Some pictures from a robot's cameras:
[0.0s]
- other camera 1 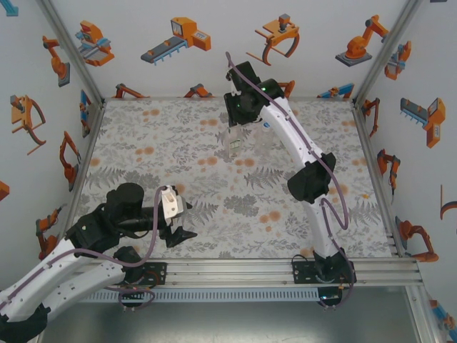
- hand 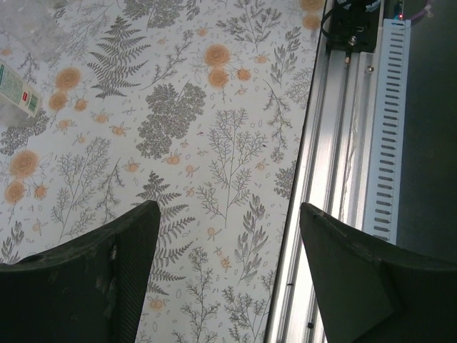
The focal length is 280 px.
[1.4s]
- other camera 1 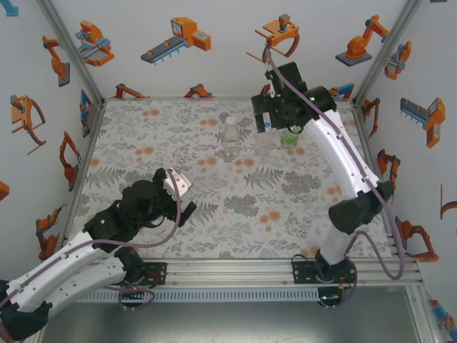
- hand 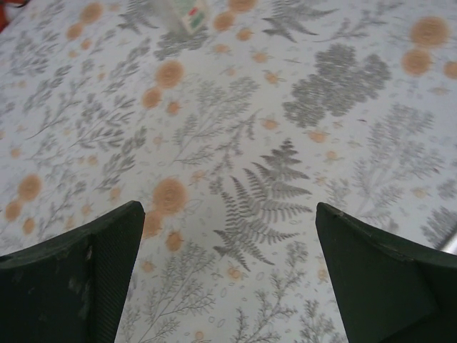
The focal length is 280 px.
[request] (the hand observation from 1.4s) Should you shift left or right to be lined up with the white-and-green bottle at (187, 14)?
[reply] Left
